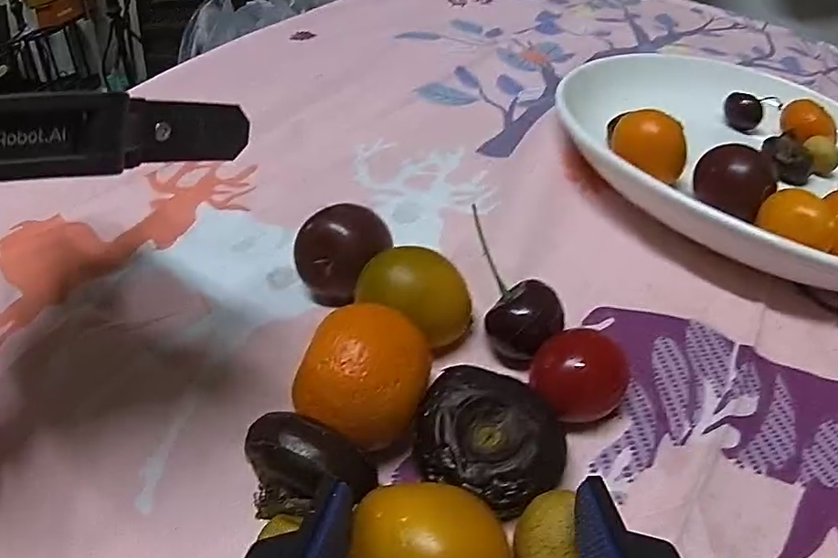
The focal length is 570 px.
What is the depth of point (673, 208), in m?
0.215
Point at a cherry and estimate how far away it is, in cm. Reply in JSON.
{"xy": [522, 316], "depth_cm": 18.7}
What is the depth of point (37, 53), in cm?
216.1
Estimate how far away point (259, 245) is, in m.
0.249
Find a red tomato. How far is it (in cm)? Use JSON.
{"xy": [581, 373], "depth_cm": 16.9}
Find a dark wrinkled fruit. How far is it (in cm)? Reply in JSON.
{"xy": [490, 439], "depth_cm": 15.5}
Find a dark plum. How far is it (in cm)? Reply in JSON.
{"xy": [341, 245], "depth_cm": 20.4}
